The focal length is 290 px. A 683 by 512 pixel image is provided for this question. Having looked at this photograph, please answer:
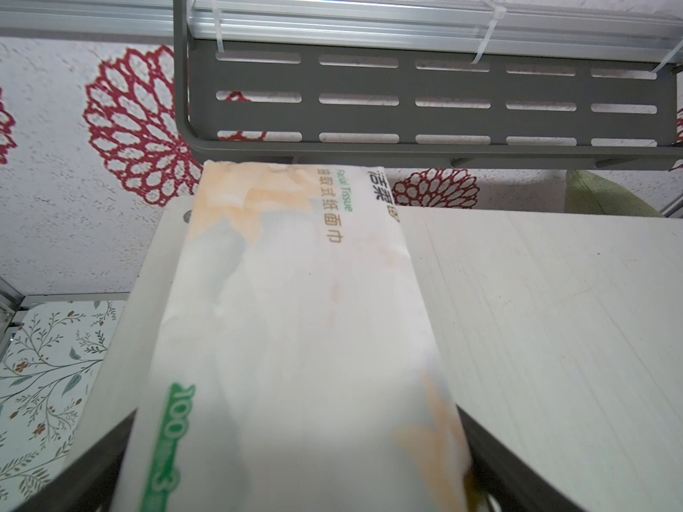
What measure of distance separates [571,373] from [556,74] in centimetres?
25.4

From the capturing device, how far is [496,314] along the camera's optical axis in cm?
16.4

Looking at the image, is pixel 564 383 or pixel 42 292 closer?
pixel 564 383

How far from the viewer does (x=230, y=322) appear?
0.081 metres

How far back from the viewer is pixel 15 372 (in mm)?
377

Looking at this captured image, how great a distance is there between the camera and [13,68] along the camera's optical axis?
0.233 metres

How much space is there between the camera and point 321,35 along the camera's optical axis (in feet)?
0.775

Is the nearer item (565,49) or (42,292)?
(565,49)

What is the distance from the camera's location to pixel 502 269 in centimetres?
18.3

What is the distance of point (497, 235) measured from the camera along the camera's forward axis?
199 millimetres

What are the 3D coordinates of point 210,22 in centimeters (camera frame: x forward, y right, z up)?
(21.5, -10.5, 17.5)

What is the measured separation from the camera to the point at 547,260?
192 millimetres

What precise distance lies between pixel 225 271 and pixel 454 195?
0.426 meters

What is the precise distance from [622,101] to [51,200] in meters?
0.640

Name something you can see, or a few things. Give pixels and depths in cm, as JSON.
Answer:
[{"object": "top board", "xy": [580, 332], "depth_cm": 16.5}, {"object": "grey slotted rack", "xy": [425, 119], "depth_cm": 25.9}]

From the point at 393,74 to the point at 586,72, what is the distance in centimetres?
17.5

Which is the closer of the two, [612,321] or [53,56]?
[612,321]

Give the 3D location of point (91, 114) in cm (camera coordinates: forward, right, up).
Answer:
(27.6, -27.0, 14.4)
